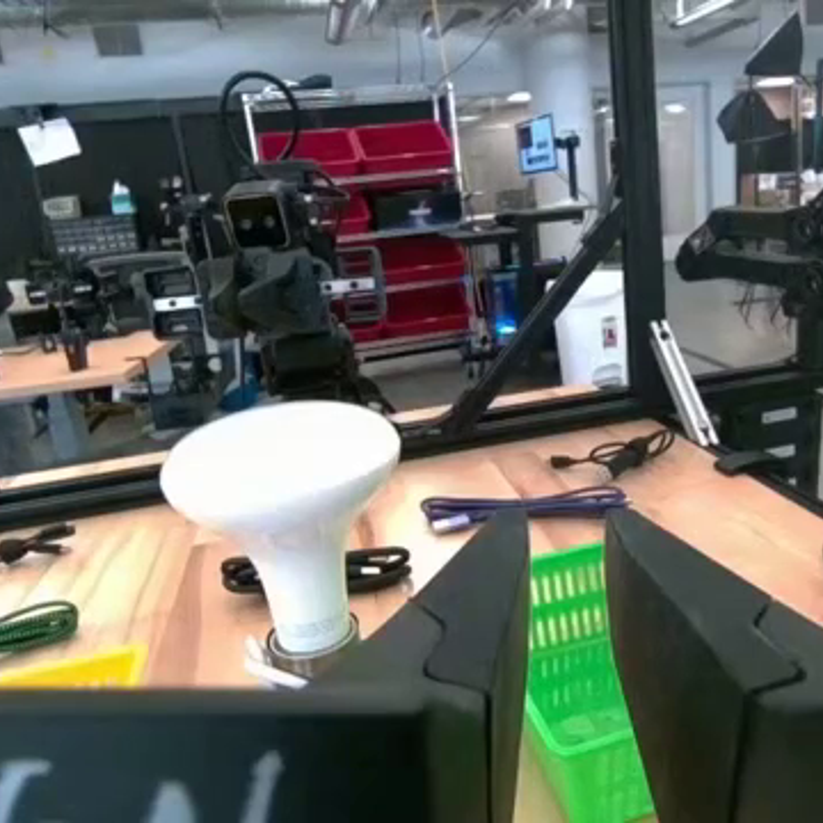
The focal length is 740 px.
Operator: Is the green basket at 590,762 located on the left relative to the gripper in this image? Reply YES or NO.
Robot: NO
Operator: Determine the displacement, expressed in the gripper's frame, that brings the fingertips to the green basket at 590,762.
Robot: right by 23 millimeters / down by 162 millimeters / forward by 121 millimeters
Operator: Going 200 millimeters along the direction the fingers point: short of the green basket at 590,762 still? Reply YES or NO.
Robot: NO
